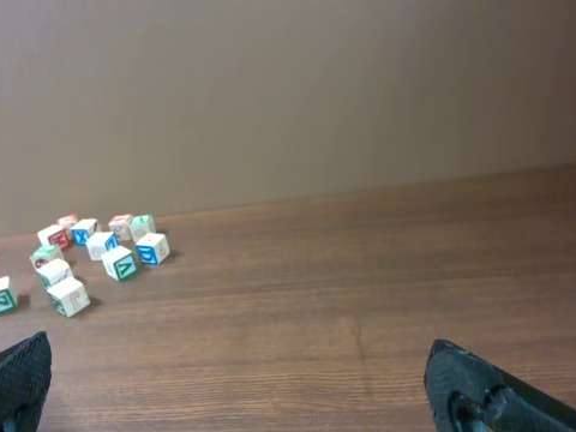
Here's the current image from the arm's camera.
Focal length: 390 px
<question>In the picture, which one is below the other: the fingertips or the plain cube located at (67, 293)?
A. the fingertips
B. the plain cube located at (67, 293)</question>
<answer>A</answer>
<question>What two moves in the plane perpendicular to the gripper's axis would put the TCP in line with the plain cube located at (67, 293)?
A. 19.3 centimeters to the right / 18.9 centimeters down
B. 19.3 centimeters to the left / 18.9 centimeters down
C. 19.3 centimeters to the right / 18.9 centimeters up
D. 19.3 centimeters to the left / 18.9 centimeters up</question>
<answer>B</answer>
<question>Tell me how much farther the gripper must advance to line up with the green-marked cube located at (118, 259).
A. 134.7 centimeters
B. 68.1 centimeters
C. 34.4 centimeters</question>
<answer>C</answer>
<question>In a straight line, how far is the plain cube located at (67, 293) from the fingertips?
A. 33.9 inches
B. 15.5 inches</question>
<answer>B</answer>
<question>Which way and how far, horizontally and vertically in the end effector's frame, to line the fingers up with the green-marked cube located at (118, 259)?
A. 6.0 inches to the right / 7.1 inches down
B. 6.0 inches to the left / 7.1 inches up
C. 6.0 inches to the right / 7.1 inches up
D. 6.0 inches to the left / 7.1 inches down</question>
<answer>D</answer>
